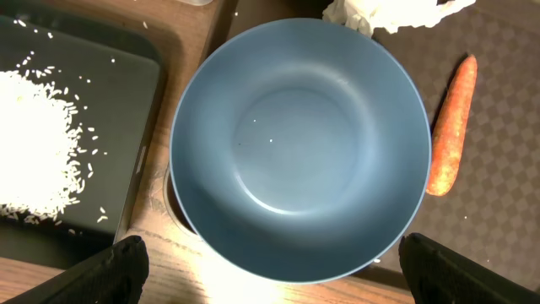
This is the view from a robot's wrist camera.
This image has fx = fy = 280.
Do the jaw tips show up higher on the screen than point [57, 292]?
Yes.
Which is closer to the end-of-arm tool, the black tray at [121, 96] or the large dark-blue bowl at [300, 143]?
The large dark-blue bowl.
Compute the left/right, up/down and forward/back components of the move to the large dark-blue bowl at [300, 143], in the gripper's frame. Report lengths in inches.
Right by 1.1 inches, down by 1.2 inches and forward by 6.3 inches.
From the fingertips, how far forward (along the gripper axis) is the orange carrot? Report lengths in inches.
Roughly 6.2 inches.
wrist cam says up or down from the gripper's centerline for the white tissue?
Up.
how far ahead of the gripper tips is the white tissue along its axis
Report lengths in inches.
Roughly 7.6 inches.
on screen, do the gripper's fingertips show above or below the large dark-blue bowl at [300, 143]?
Below.
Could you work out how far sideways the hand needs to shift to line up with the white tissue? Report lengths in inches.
Right by 3.2 inches.
